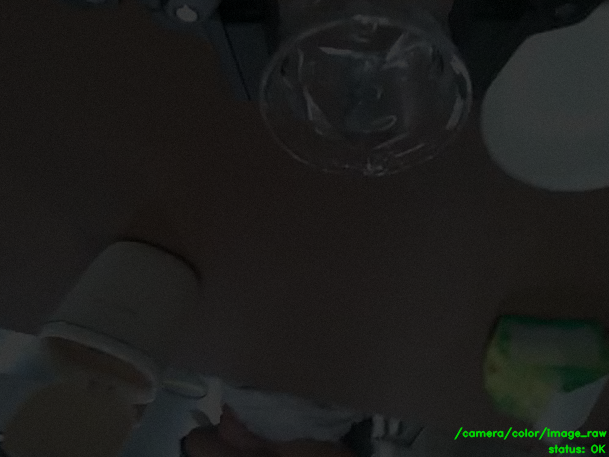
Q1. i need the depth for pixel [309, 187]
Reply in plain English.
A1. The distance between the lens and pixel [309, 187] is 16.7 inches.

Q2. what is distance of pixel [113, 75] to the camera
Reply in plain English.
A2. The distance between the camera and pixel [113, 75] comes out to 15.3 inches.

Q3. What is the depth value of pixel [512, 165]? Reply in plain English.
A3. The range from the camera to pixel [512, 165] is 11.9 inches.

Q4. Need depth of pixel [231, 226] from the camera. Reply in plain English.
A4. The range from the camera to pixel [231, 226] is 19.3 inches.

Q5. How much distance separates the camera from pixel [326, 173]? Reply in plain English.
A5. From the lens, pixel [326, 173] is about 16.0 inches away.

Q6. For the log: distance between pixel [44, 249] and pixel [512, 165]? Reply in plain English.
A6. Measured point to point, pixel [44, 249] and pixel [512, 165] are 22.3 inches apart.

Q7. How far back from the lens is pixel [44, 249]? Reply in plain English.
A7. The camera sees pixel [44, 249] at a depth of 24.1 inches.

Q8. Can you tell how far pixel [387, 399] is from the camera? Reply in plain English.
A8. Measured from the camera, pixel [387, 399] is 27.1 inches away.

